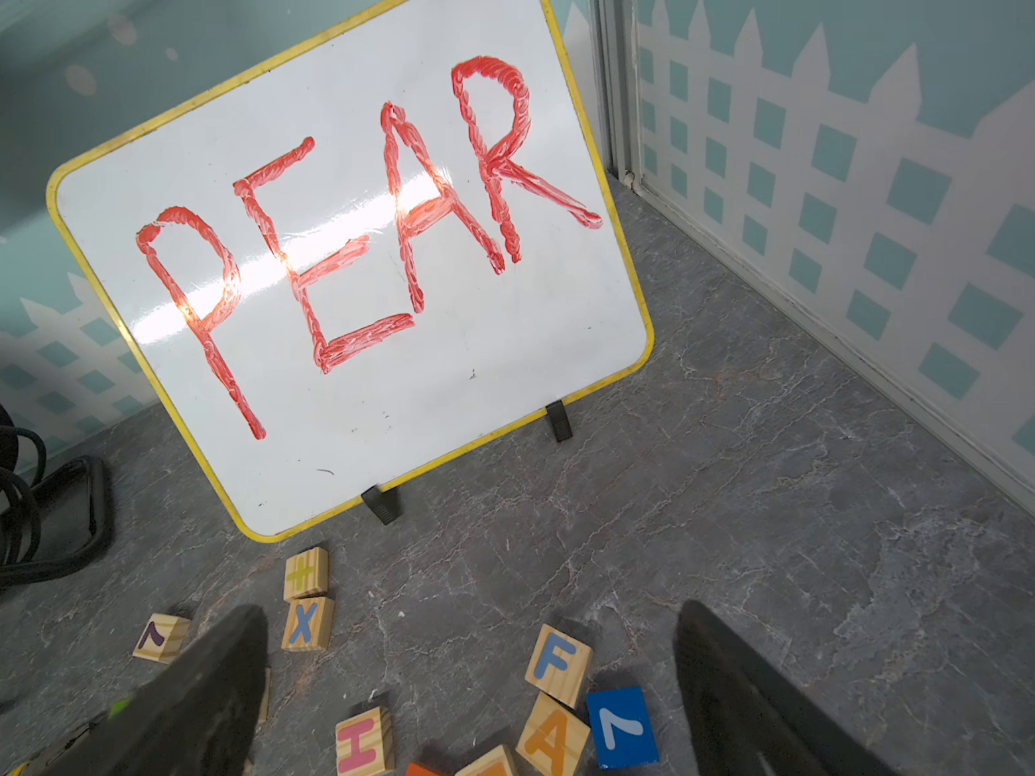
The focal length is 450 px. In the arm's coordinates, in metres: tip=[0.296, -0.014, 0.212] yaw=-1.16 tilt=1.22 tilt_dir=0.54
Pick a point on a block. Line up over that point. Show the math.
Block: pixel (553, 739)
Where the gripper would land: (595, 744)
Offset right in the image ≈ -0.022 m
Offset up in the image ≈ 0.003 m
Image right, in the arm's axes = (cos(yaw), sin(yaw)) = (cos(-1.16), sin(-1.16)) = (0.399, -0.917)
Image up, in the arm's axes = (-sin(yaw), cos(yaw)) = (0.917, 0.399)
Move = offset right * image right + offset up * image up = -0.022 * (0.399, -0.917) + 0.003 * (0.917, 0.399) = (-0.006, 0.021) m
Target = tip + move = (0.296, -0.014) + (-0.006, 0.021) = (0.290, 0.007) m
Distance to move = sqrt((-0.006)^2 + 0.021^2) = 0.022 m
Lined up before moving (within 0.02 m)? 0.022 >= 0.02, so no
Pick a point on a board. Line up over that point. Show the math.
Board: pixel (465, 386)
Where the gripper would land: (595, 744)
Offset right in the image ≈ -0.056 m
Offset up in the image ≈ 0.203 m
Image right, in the arm's axes = (cos(yaw), sin(yaw)) = (cos(-1.16), sin(-1.16)) = (0.399, -0.917)
Image up, in the arm's axes = (-sin(yaw), cos(yaw)) = (0.917, 0.399)
Move = offset right * image right + offset up * image up = -0.056 * (0.399, -0.917) + 0.203 * (0.917, 0.399) = (0.164, 0.132) m
Target = tip + move = (0.296, -0.014) + (0.164, 0.132) = (0.460, 0.118) m
Distance to move = sqrt(0.164^2 + 0.132^2) = 0.211 m
Lined up before moving (within 0.02 m)? 0.211 >= 0.02, so no
